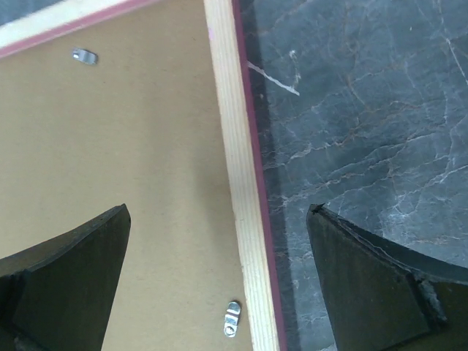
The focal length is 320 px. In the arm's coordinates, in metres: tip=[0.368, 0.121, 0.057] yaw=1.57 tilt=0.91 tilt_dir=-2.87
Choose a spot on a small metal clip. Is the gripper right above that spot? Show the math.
Small metal clip: pixel (83, 55)
Where the gripper would land: (240, 203)
Error right in the image ≈ -0.116 m
Error up in the image ≈ 0.102 m
Image right, in the arm's axes = (cos(yaw), sin(yaw)) = (cos(1.57), sin(1.57)) = (0.001, 1.000)
Image up, in the arm's axes = (-sin(yaw), cos(yaw)) = (-1.000, 0.001)
Move = error right × image right + error up × image up = -0.116 × (0.001, 1.000) + 0.102 × (-1.000, 0.001) = (-0.102, -0.116) m
Target = tip + move = (0.368, 0.121) + (-0.102, -0.116) = (0.266, 0.005) m
Length of the move = √((-0.102)² + (-0.116)²) = 0.154 m
Lined up (within 0.02 m)? 0.154 ≥ 0.02, so no
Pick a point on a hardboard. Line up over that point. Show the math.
Hardboard: pixel (55, 138)
Where the gripper would land: (240, 203)
Error right in the image ≈ -0.147 m
Error up in the image ≈ 0.044 m
Image right, in the arm's axes = (cos(yaw), sin(yaw)) = (cos(1.57), sin(1.57)) = (0.001, 1.000)
Image up, in the arm's axes = (-sin(yaw), cos(yaw)) = (-1.000, 0.001)
Move = error right × image right + error up × image up = -0.147 × (0.001, 1.000) + 0.044 × (-1.000, 0.001) = (-0.044, -0.147) m
Target = tip + move = (0.368, 0.121) + (-0.044, -0.147) = (0.324, -0.026) m
Length of the move = √((-0.044)² + (-0.147)²) = 0.153 m
Lined up before moving (within 0.02 m)? 0.153 ≥ 0.02, so no
